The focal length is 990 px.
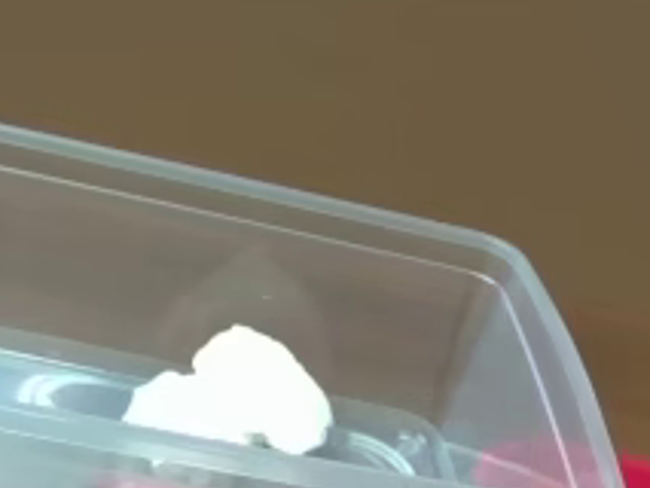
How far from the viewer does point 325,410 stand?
38.6cm

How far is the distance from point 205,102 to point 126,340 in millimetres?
202

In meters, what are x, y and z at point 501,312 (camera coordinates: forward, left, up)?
(0.384, -0.069, -0.027)

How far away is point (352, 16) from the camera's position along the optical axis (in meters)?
0.569

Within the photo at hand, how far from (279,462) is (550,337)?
12.8 cm

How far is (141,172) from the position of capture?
15.78 inches

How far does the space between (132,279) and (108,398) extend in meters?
0.051

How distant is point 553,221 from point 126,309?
303mm

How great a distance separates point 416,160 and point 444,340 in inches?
7.96

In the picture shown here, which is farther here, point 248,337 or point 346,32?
point 346,32

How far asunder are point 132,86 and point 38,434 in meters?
0.376

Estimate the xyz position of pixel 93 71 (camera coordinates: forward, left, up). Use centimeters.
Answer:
(58.2, 13.2, 9.7)

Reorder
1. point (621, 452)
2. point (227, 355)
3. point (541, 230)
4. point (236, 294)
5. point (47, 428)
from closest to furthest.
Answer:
1. point (47, 428)
2. point (227, 355)
3. point (236, 294)
4. point (621, 452)
5. point (541, 230)

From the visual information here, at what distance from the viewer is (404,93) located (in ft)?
1.926

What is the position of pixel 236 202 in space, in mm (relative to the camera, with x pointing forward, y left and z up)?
(404, 35, 16)

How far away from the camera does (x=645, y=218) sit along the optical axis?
2.032 ft

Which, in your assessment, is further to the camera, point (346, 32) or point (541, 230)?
point (541, 230)

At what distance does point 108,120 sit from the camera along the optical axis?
1.948ft

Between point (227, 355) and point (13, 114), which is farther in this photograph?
point (13, 114)

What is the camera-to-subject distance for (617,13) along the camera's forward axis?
0.569 m

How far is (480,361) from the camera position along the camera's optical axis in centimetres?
39.7

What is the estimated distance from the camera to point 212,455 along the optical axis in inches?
9.50

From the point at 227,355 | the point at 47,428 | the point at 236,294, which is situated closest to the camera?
the point at 47,428
